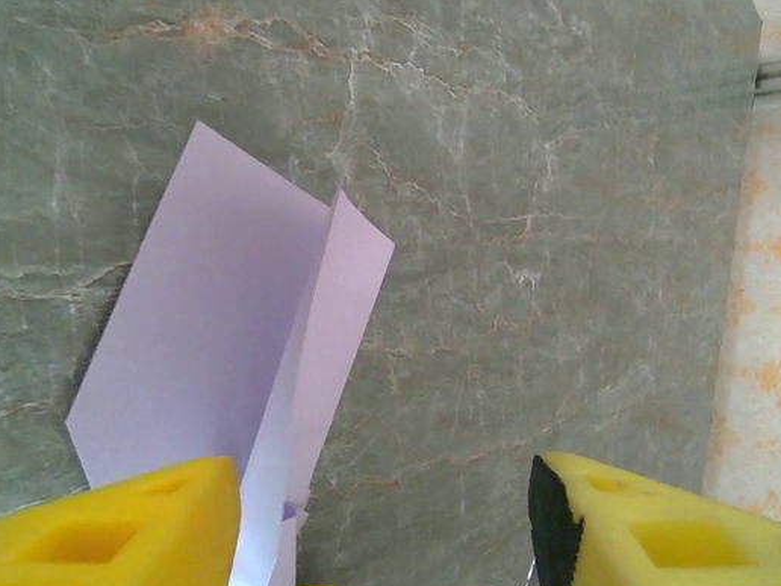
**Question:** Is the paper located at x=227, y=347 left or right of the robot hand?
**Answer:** left

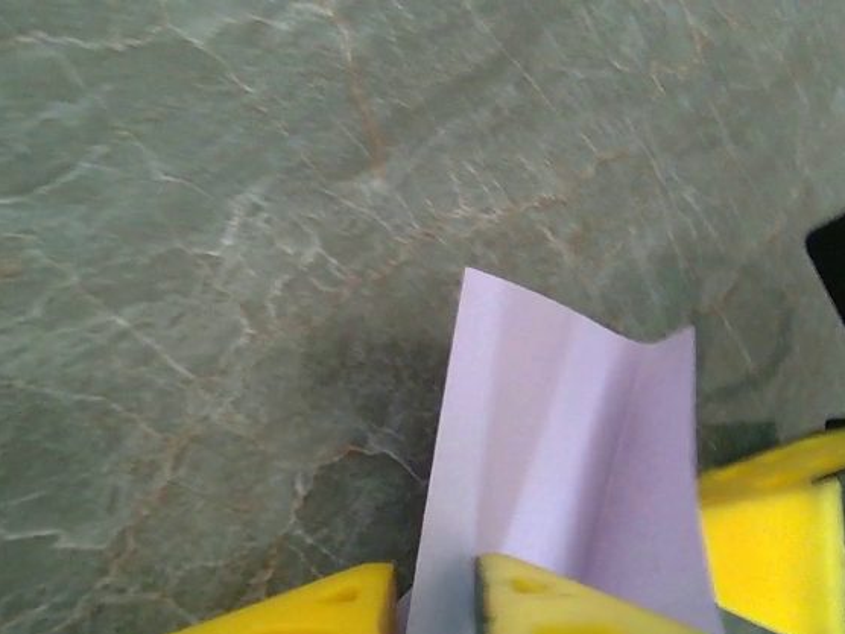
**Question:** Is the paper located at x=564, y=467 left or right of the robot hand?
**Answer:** right

